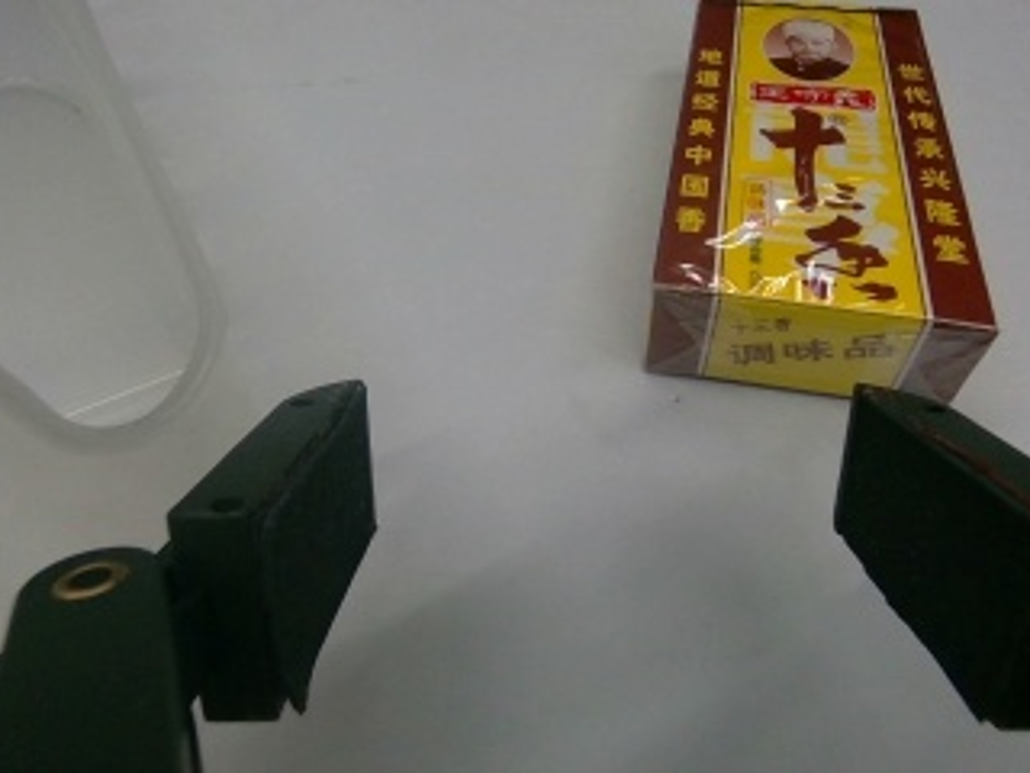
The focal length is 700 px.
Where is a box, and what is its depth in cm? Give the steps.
Position in the image: (819, 281)
Endpoints: (667, 190), (966, 208)
Size in pixels = sqrt((966 - 667)**2 + (208 - 190)**2) = 300 px
Real size ~ 5.8 cm
Depth = focal length * real size / size in pixels = 700 * 5.8 / 300 = 13.5 cm
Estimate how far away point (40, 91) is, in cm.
21.4
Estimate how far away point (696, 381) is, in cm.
14.3
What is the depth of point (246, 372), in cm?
14.9
